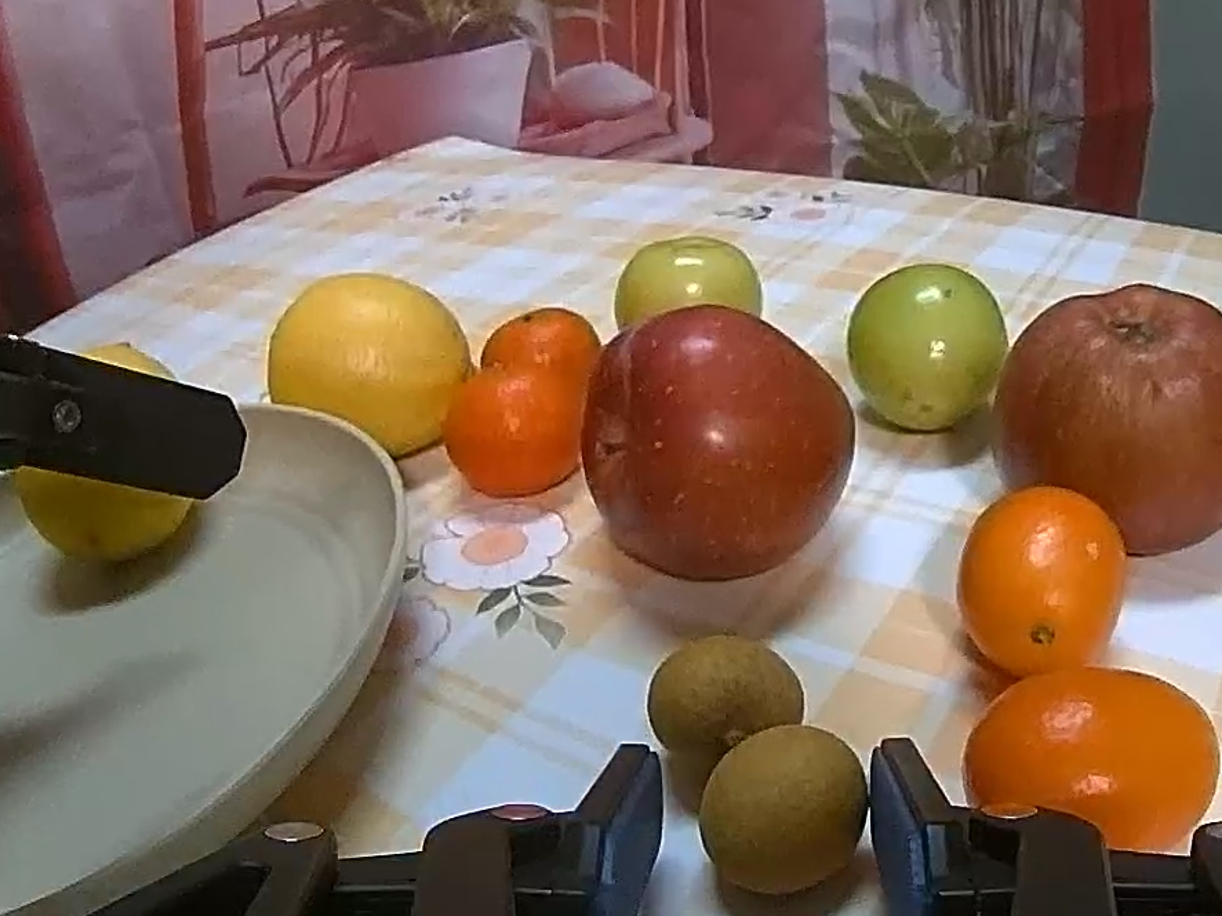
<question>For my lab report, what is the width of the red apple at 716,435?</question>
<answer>About 6.1 centimeters.</answer>
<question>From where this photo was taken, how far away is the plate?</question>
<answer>About 19.9 centimeters.</answer>
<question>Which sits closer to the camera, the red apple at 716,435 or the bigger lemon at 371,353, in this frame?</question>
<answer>The red apple.</answer>
